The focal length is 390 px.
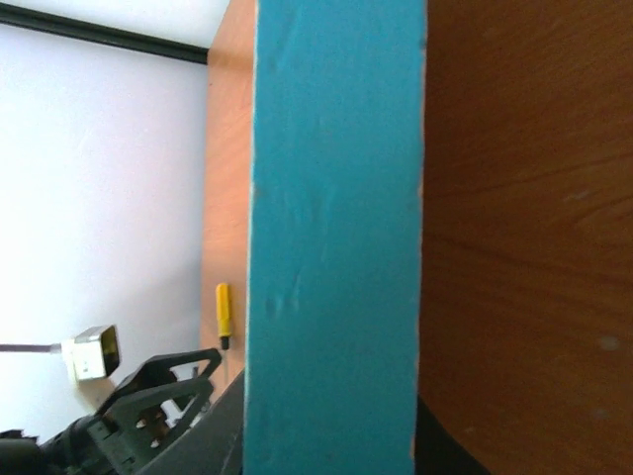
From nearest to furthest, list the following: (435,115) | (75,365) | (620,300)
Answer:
(620,300)
(435,115)
(75,365)

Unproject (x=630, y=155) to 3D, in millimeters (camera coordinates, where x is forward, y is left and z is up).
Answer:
(112, -92, 23)

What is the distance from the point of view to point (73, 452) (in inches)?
13.43

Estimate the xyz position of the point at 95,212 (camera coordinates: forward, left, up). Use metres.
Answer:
(0.813, 0.467, 0.049)

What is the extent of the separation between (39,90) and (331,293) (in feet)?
3.122

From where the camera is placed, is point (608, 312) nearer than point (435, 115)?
Yes

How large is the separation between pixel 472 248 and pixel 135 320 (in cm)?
84.7

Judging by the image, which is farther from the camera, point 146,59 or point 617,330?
point 146,59

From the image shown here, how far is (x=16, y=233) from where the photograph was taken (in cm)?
75.6

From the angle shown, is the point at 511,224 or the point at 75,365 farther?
the point at 75,365

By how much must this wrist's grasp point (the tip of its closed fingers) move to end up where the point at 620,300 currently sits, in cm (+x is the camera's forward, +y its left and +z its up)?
(1.8, -8.9, 1.3)

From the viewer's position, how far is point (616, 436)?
4.48 inches

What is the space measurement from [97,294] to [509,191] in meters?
0.872

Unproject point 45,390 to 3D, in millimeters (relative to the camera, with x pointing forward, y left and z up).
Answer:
(776, 550, -314)

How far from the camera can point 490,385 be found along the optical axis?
0.508ft

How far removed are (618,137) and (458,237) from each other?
0.232ft

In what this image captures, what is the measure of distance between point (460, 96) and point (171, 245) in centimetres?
81.1

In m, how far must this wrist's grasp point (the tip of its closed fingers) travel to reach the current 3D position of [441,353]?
0.104

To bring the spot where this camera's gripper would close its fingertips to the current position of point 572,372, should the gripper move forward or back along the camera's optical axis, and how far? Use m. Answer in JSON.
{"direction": "forward", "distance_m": 0.030}

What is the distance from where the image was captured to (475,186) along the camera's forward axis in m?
0.164

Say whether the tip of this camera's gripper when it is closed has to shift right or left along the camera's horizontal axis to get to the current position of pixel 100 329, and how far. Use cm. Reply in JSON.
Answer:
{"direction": "left", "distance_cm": 20.7}

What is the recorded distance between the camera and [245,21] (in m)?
0.542

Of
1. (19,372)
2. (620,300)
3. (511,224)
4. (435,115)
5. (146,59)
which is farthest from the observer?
(146,59)

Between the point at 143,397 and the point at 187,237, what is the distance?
0.603m

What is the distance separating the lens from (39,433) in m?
0.773

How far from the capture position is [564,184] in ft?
0.425

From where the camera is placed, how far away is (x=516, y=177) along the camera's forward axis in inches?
5.76
